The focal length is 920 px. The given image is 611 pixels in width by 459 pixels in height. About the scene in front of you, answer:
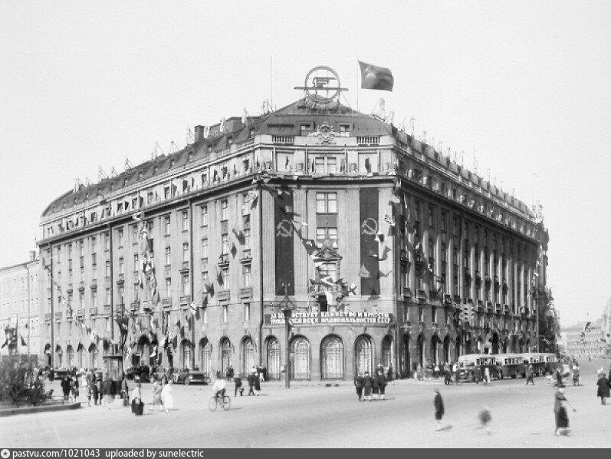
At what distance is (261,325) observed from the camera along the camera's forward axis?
79126 millimetres

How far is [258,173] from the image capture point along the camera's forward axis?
3142 inches

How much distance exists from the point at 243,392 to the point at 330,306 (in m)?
19.6

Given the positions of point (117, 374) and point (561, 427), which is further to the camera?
point (117, 374)

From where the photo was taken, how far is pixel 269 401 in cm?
4944

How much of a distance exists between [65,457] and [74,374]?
52639 mm

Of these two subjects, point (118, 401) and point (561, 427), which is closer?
point (561, 427)

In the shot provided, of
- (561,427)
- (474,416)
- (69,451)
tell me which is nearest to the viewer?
(69,451)

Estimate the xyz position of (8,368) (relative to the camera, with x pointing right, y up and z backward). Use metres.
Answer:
(-13.70, -6.41, -42.16)

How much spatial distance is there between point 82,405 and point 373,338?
34.2 m

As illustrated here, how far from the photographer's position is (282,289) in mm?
79876

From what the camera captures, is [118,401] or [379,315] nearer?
[118,401]

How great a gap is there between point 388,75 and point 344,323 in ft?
70.4

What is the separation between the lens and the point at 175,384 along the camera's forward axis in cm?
7507

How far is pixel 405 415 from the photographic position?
37.0 metres

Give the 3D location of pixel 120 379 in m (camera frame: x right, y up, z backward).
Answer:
(-10.36, -8.40, -51.32)

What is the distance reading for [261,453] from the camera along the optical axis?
24.7m

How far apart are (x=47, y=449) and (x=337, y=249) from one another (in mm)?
57033

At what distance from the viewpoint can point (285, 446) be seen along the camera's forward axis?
87.1 ft

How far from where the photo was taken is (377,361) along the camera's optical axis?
254 ft

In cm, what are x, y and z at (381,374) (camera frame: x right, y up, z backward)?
(425, -808, -5119)

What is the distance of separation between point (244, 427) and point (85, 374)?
144 feet

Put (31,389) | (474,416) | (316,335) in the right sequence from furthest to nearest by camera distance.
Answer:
1. (316,335)
2. (31,389)
3. (474,416)
